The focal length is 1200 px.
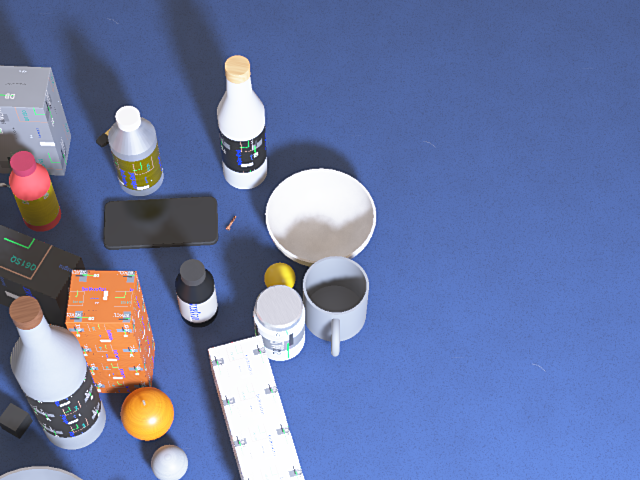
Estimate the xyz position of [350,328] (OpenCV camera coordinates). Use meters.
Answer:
(0.038, 0.110, 1.487)

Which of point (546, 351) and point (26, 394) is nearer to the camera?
point (26, 394)

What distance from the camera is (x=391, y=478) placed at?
4.667 feet

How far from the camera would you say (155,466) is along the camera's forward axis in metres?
1.390

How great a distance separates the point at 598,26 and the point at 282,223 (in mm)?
578

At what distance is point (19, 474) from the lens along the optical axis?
132.9 cm

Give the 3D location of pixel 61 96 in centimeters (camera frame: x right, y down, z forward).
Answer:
(-36.5, -20.3, 169.3)

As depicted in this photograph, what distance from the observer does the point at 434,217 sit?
1.602m

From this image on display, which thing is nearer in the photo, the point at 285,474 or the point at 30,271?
the point at 285,474

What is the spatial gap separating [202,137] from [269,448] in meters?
0.493

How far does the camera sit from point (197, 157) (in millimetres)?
1645

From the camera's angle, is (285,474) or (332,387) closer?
(285,474)

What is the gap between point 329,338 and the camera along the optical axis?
1.503m

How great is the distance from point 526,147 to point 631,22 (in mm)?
284

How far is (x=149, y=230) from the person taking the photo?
5.174 ft

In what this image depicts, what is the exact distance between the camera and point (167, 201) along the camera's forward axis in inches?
62.97

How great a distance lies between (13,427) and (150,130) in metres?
0.407
